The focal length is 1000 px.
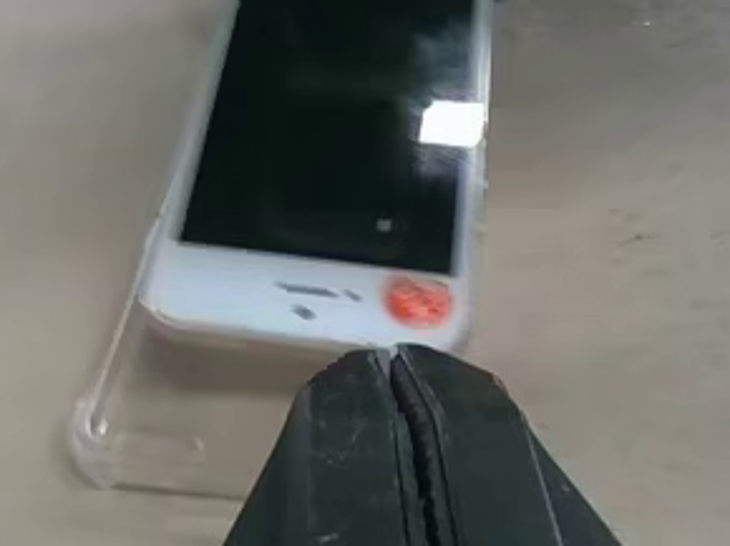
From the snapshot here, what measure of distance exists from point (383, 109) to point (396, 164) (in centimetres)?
1.4

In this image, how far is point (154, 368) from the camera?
0.180m

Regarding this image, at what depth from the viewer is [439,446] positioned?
0.074 meters

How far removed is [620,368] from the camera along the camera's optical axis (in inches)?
6.93

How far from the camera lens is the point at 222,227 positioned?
0.174 meters

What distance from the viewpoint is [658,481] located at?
16.2cm

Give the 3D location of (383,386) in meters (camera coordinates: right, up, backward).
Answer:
(0.002, -0.010, -0.084)

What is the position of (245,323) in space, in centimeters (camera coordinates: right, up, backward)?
(-2.0, -0.8, -16.3)

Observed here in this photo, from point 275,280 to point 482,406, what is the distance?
0.305 feet

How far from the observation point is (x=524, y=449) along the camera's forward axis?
74 millimetres

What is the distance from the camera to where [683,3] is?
23.6cm

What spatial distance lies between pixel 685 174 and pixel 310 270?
3.26 inches

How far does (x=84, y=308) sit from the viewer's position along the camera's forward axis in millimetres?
189

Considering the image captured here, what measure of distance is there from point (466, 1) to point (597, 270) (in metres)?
0.061

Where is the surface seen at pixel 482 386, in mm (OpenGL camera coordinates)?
(9, -9, -81)

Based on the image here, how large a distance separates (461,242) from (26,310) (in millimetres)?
84

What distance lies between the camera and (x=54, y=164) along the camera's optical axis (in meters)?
0.213
